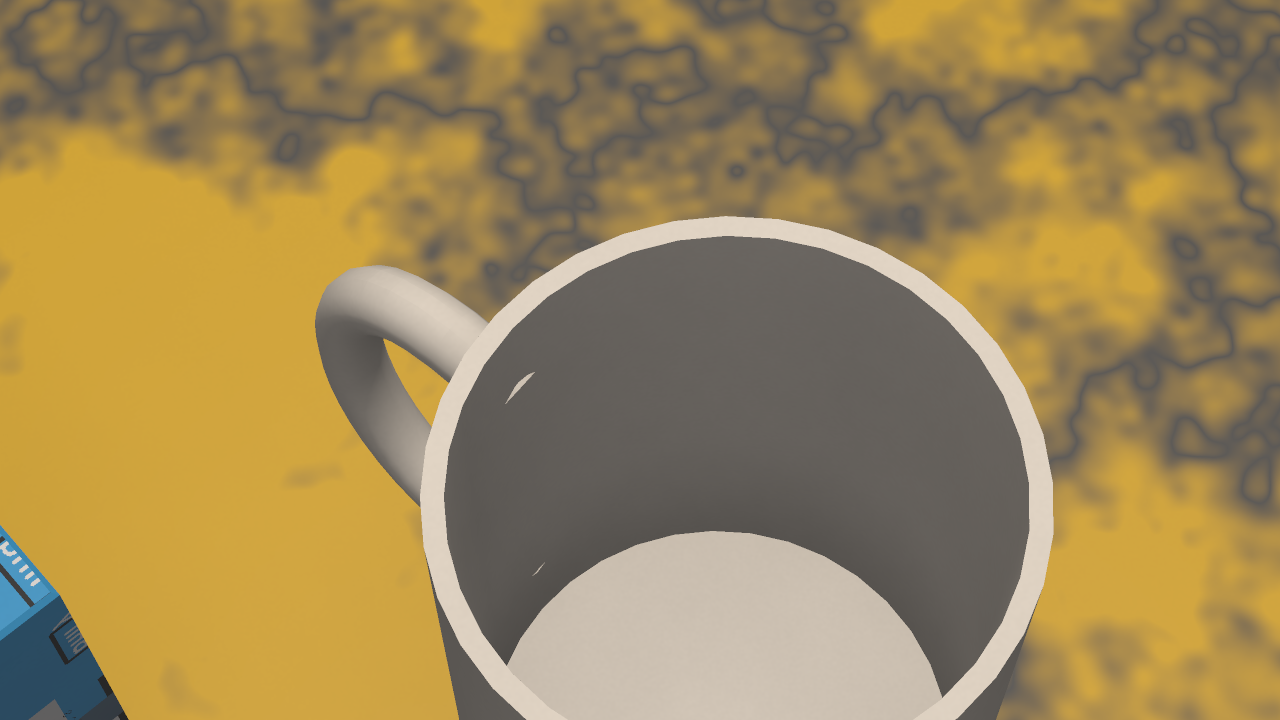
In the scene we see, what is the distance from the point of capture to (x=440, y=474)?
325 millimetres

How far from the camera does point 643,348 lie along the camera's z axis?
0.365m

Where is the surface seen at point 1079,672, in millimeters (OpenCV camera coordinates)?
(72, 51, 421)

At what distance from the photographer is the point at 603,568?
1.397 ft

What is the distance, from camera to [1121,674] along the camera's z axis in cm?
42.1

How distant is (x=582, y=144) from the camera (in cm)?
46.8

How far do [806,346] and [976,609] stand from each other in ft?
0.152

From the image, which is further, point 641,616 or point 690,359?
point 641,616

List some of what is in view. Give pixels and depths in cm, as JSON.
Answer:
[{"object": "mug", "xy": [710, 480], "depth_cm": 41.1}]

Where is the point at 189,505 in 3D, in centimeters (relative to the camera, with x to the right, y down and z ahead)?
(-7.6, 2.5, 43.6)

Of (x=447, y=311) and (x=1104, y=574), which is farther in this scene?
(x=1104, y=574)

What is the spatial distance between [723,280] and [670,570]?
87 mm

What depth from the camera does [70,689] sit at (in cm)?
37.7

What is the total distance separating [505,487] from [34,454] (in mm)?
110

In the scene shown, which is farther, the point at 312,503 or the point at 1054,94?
the point at 1054,94

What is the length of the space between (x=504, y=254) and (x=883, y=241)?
0.221 feet

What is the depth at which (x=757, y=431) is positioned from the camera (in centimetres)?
39.4

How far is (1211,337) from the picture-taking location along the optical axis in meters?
0.449
